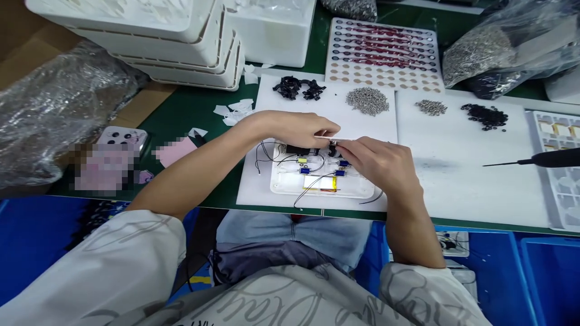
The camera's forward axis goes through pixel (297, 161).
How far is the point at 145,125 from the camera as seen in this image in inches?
11.60

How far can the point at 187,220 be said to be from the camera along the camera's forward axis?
545 mm

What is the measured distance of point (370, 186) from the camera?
0.865ft

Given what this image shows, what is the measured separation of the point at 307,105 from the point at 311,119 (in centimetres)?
14.6

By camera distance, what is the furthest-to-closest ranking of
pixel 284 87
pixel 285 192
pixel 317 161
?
pixel 284 87, pixel 317 161, pixel 285 192

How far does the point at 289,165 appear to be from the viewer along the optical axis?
10.68 inches

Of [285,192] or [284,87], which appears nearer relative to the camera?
[285,192]

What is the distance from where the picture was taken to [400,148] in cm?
19.1

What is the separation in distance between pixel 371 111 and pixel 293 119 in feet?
0.753

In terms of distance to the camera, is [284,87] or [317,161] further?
[284,87]

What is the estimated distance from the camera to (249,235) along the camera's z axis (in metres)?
0.361

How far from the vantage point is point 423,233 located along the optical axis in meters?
0.231

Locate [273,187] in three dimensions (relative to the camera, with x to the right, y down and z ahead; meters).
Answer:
(-0.042, 0.060, 0.249)

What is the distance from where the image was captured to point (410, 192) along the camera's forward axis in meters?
0.206

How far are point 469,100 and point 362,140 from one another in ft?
1.265

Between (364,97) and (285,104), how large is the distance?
0.592ft

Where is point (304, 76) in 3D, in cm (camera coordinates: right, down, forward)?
(1.6, -27.0, 33.9)

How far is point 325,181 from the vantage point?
0.261m

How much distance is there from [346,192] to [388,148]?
0.415 ft

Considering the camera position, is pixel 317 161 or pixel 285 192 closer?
pixel 285 192

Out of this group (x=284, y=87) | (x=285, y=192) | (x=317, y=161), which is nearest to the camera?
(x=285, y=192)

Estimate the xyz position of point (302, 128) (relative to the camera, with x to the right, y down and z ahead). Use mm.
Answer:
(7, -56, 186)

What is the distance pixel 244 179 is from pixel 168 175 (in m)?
0.109
